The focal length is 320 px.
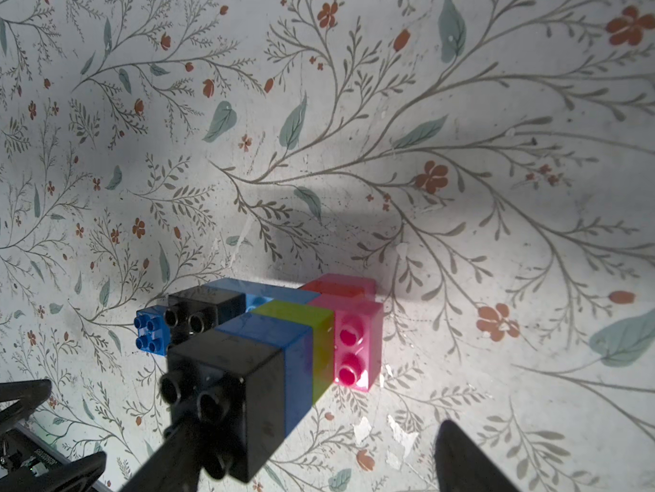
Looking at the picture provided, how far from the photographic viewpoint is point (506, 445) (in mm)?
164

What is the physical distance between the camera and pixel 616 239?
0.14 m

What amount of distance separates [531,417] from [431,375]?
0.162 feet

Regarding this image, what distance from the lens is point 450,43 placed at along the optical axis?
161mm

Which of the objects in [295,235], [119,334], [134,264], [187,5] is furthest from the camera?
[119,334]

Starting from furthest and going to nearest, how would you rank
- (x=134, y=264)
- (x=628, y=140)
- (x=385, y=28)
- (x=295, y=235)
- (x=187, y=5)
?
(x=134, y=264)
(x=187, y=5)
(x=295, y=235)
(x=385, y=28)
(x=628, y=140)

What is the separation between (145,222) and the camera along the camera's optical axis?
27.2 cm

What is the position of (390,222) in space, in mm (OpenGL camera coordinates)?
(36, 12, -181)

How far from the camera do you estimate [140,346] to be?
257mm

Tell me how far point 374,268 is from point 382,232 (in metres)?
0.02

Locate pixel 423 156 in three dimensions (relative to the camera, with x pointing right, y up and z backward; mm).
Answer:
(51, 44, -171)

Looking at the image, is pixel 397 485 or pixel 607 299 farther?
pixel 397 485

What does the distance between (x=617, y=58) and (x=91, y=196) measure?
0.38m

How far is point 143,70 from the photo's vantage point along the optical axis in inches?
10.12

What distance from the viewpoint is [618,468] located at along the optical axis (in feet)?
0.47

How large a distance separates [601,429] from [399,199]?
138mm

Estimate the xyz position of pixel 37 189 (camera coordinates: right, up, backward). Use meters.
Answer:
(-0.313, 0.056, -0.344)

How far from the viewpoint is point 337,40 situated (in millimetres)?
186

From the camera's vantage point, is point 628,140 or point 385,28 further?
point 385,28

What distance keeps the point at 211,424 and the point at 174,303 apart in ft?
0.27

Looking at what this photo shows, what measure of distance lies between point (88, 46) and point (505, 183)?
0.35 m

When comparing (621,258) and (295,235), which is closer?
(621,258)

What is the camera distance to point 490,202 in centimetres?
15.9
